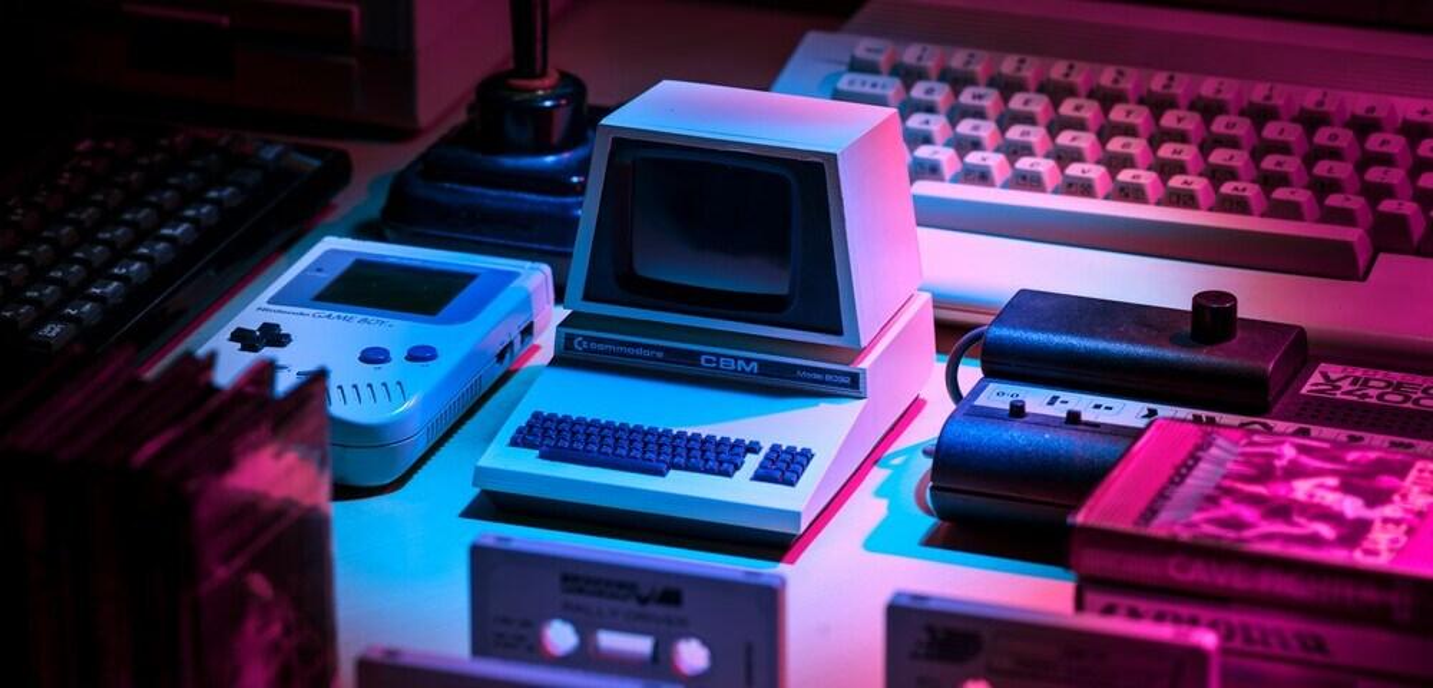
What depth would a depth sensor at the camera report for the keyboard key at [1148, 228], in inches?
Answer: 51
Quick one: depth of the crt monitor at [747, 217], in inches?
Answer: 46
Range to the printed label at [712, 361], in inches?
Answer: 47
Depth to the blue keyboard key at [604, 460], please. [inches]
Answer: 45
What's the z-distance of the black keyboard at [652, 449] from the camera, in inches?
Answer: 45
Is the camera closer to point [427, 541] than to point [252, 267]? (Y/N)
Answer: Y
